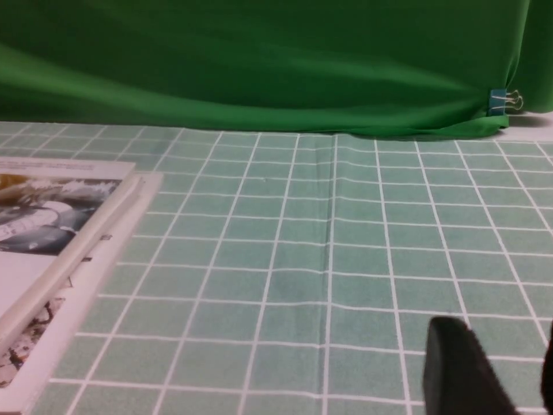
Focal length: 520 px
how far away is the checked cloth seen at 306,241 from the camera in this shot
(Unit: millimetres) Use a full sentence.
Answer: From the lens, the checked cloth seen at 306,241 is about 434 mm away.
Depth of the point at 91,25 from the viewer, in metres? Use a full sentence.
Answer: Seen from the camera, the point at 91,25 lies at a depth of 0.621 m.
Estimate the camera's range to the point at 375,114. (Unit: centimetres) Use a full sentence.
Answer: Looking through the camera, the point at 375,114 is about 63.4 cm away.
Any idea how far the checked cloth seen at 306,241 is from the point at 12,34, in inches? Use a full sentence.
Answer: Measured in 3D, the distance from the checked cloth seen at 306,241 to the point at 12,34 is 18.0 in.
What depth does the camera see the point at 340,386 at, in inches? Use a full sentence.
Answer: The distance between the lens and the point at 340,386 is 12.0 in.
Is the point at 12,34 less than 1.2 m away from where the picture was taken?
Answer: Yes.
